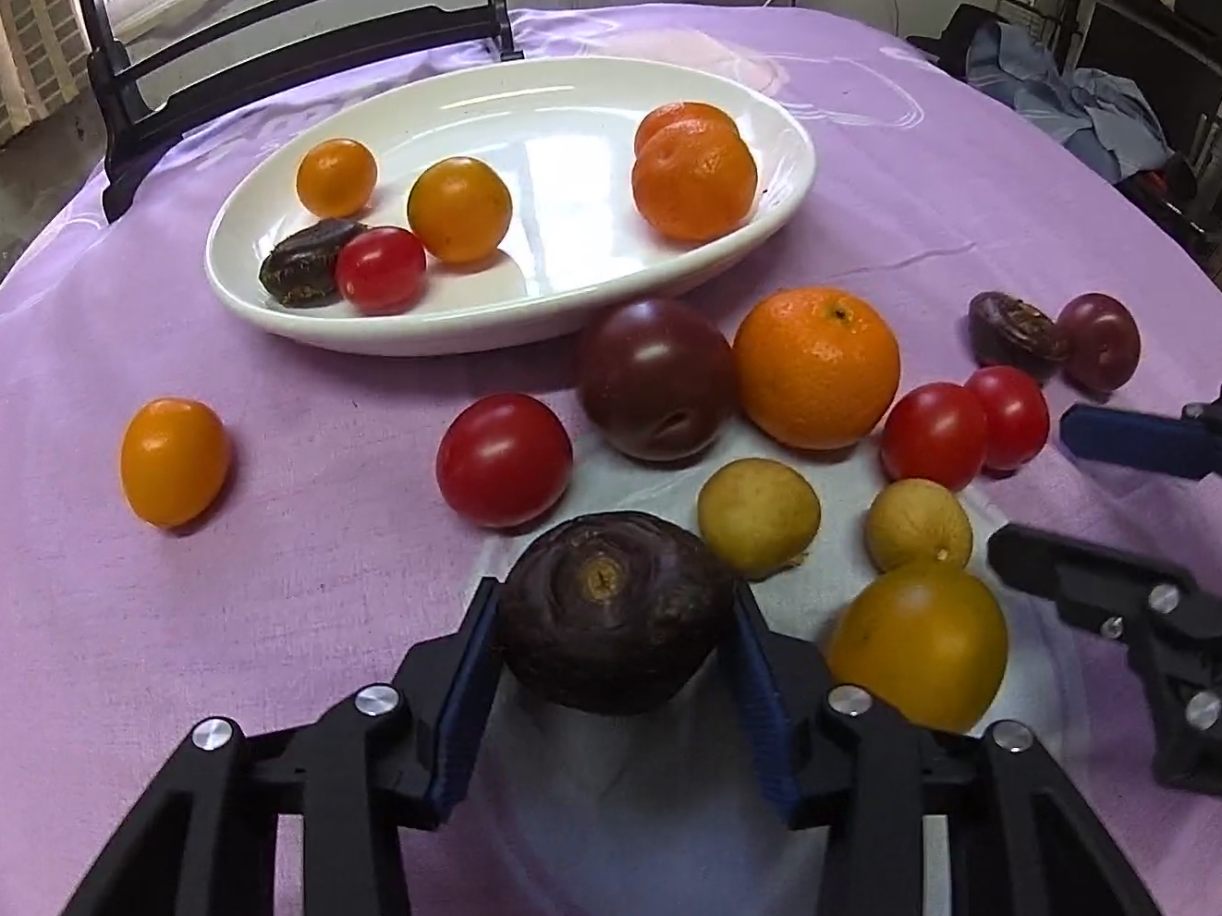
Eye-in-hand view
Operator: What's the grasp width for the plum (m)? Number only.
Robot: 0.038
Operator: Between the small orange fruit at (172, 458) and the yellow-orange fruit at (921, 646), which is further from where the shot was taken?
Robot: small orange fruit
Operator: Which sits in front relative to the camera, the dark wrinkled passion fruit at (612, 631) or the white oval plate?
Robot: dark wrinkled passion fruit
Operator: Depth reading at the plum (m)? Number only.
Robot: 0.128
